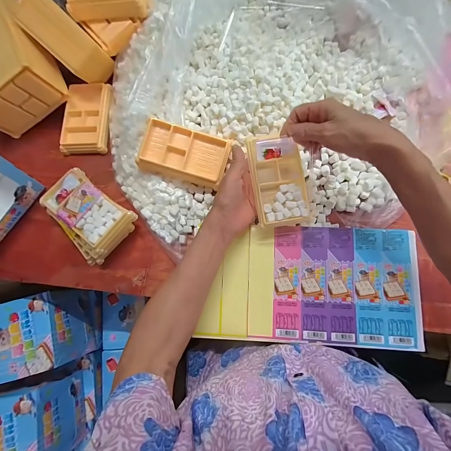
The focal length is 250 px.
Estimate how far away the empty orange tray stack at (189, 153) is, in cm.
40.1
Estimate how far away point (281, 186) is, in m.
0.356
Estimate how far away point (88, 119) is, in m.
0.452
